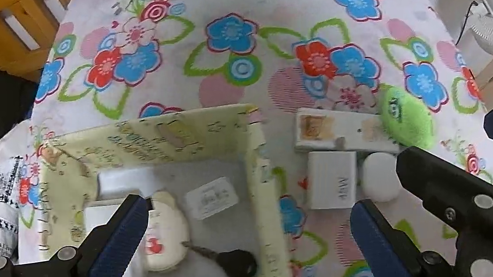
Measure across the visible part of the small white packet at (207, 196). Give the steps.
Actual size: about 2.7 cm
Edge pixels: (202, 185), (215, 213)
Size in the image = sqrt((215 - 202)^2 + (213 - 185)^2) = 31 px
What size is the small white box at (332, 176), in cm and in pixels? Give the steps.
Actual size: about 5.6 cm
Edge pixels: (332, 151), (332, 209)
Size in the image = 209 - 151 = 58 px
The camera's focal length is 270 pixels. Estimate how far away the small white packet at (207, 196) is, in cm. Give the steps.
Distance from the camera = focal length * actual size / size in the image = 270 * 2.7 / 31 = 23.5 cm
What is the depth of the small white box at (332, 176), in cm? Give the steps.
Distance from the camera = focal length * actual size / size in the image = 270 * 5.6 / 58 = 26.1 cm
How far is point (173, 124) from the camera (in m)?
0.21
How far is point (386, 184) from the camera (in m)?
0.26
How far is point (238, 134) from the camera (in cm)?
23.2
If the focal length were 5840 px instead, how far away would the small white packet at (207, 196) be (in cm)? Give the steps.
Distance from the camera = focal length * actual size / size in the image = 5840 * 2.7 / 31 = 508.6 cm
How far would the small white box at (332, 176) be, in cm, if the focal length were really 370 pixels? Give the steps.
Distance from the camera = focal length * actual size / size in the image = 370 * 5.6 / 58 = 35.7 cm
